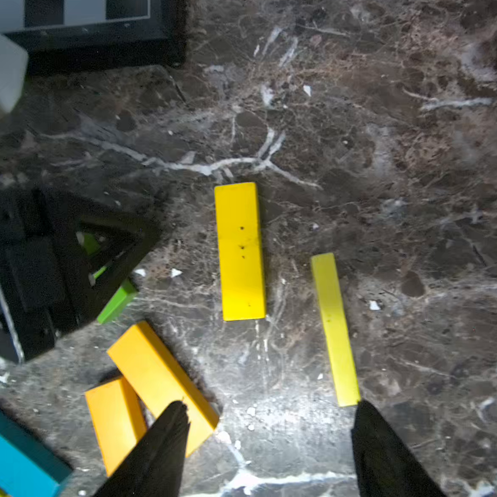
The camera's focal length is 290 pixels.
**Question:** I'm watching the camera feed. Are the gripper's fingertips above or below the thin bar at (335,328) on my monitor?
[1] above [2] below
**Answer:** [2]

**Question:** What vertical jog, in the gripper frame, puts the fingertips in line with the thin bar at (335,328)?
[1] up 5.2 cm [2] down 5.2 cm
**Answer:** [2]

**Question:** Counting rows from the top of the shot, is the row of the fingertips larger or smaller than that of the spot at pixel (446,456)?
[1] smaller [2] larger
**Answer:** [1]

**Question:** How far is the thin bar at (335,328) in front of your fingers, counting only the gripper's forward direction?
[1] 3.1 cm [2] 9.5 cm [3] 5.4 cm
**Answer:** [2]

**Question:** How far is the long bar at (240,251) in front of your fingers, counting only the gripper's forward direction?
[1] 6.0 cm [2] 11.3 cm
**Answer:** [2]

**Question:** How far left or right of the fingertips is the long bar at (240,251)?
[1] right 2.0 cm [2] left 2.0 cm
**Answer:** [2]

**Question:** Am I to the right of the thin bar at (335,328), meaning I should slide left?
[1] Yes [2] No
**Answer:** [2]

